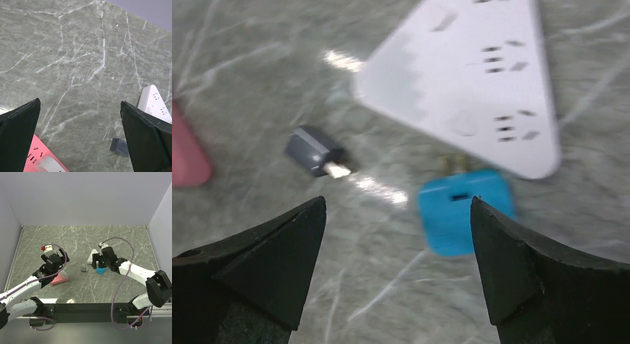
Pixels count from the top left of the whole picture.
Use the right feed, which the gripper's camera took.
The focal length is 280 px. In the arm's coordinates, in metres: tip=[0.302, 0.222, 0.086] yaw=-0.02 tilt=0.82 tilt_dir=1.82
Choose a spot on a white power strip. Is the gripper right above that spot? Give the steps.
White power strip: pixel (472, 72)
Going straight down, the gripper lands at: (422, 188)
Error right in the image ~ 0.036 m
Error up in the image ~ 0.075 m
Image right, in the arm's axes = (cos(yaw), sin(yaw)) = (cos(-0.02), sin(-0.02)) = (1.000, -0.020)
Image up, in the arm's axes = (-sin(yaw), cos(yaw)) = (0.020, 1.000)
Move = error right * image right + error up * image up = 0.036 * (1.000, -0.020) + 0.075 * (0.020, 1.000) = (0.037, 0.074) m
Goal = tip + move = (0.302, 0.222) + (0.037, 0.074) = (0.339, 0.296) m
Distance to move = sqrt(0.037**2 + 0.074**2) = 0.083 m
Lined up (within 0.02 m)? 0.083 >= 0.02, so no
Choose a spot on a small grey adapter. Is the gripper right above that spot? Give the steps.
Small grey adapter: pixel (313, 148)
Going straight down, the gripper lands at: (422, 188)
Error right in the image ~ -0.081 m
Error up in the image ~ 0.028 m
Image right, in the arm's axes = (cos(yaw), sin(yaw)) = (cos(-0.02), sin(-0.02)) = (1.000, -0.020)
Image up, in the arm's axes = (-sin(yaw), cos(yaw)) = (0.020, 1.000)
Move = error right * image right + error up * image up = -0.081 * (1.000, -0.020) + 0.028 * (0.020, 1.000) = (-0.080, 0.030) m
Goal = tip + move = (0.302, 0.222) + (-0.080, 0.030) = (0.222, 0.252) m
Distance to move = sqrt((-0.080)**2 + 0.030**2) = 0.085 m
Lined up (within 0.02 m)? 0.085 >= 0.02, so no
